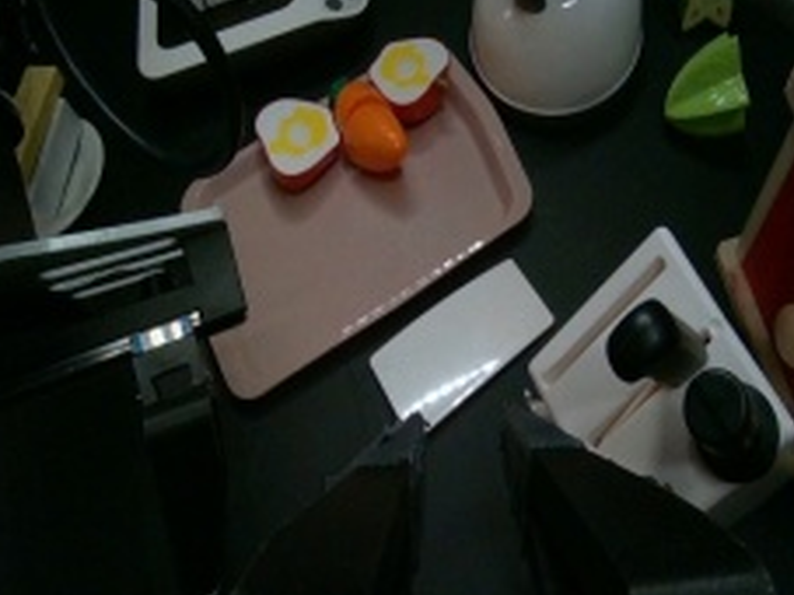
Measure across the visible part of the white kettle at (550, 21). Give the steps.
Real span ~ 11.5 cm
Edge pixels: (473, 21), (641, 21)
Span in the image = 641 - 473 = 168 px
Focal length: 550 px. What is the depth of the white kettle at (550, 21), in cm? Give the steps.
Distance = focal length * real span / span in the image = 550 * 11.5 / 168 = 37.6 cm
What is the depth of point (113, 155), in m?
0.43
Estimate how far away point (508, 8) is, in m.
0.36
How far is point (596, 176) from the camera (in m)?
0.37
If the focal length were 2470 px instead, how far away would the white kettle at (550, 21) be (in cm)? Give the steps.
Distance = focal length * real span / span in the image = 2470 * 11.5 / 168 = 169.1 cm
